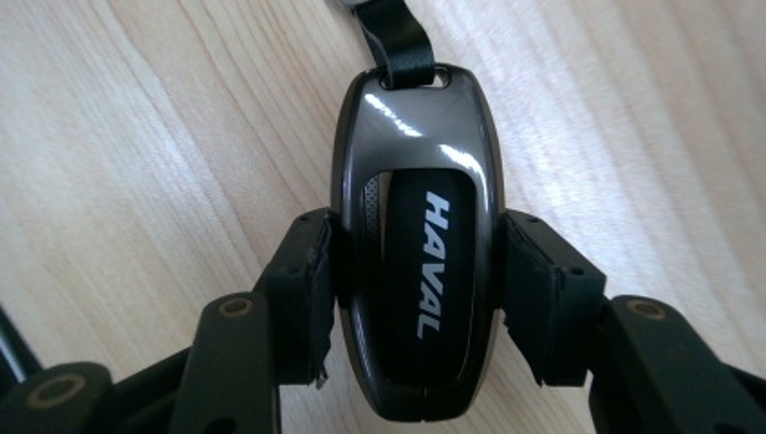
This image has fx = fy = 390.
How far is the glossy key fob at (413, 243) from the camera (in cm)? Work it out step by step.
Real size ≈ 3.3 cm
Edges: (336, 243), (494, 243)
Size in pixels = 494 - 336 = 158 px
Depth = focal length × real size / size in pixels = 390 × 3.3 / 158 = 8.1 cm
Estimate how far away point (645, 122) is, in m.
0.106
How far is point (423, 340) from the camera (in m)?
0.084
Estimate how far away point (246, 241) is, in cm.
12.1
